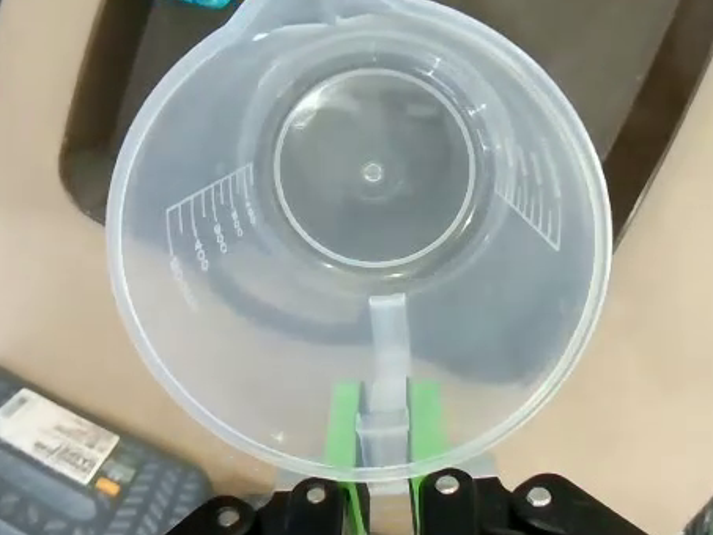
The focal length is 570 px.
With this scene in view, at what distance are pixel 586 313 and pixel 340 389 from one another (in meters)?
0.063

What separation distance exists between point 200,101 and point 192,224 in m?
0.036

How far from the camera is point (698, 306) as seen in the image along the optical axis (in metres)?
0.311

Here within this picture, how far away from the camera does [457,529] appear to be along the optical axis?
0.291ft

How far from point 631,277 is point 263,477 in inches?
11.05

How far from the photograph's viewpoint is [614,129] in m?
0.274

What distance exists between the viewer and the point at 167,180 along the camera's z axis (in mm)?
120

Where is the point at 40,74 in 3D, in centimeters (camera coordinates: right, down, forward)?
(-18.6, -11.4, 28.9)

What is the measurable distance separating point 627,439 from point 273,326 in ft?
0.999

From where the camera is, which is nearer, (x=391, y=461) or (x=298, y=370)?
(x=391, y=461)

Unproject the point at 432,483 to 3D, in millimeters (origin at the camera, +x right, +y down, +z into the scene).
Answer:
(15, 41, 103)

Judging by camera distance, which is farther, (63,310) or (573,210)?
(63,310)

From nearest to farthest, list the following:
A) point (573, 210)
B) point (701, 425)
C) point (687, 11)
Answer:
point (573, 210), point (687, 11), point (701, 425)

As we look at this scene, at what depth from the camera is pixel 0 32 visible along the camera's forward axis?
0.279 m

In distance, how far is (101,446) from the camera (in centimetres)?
35.5

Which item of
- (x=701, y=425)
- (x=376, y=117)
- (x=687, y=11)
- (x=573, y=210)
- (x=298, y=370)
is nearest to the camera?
(x=573, y=210)

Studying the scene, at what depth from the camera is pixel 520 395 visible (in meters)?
0.111

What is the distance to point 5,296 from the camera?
0.350 metres

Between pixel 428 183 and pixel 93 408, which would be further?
pixel 93 408

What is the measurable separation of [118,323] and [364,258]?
0.214m

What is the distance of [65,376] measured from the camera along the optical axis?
1.216 feet

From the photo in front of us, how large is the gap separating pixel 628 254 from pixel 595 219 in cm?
23.4

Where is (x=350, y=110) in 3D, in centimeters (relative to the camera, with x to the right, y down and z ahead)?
(-0.2, -5.4, 19.1)
